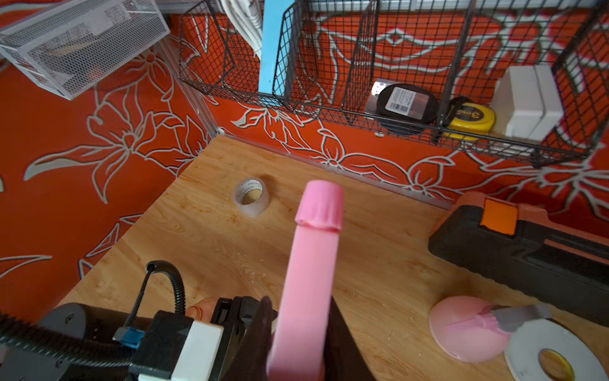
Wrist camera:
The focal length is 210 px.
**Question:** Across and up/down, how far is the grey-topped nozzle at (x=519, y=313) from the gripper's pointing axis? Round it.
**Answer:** 24 centimeters right, 13 centimeters down

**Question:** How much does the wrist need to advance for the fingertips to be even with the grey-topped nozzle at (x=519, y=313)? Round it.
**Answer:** 9 centimeters

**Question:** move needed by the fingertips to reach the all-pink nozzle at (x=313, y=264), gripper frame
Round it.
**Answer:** 0 centimeters right, 3 centimeters up and 1 centimeter back

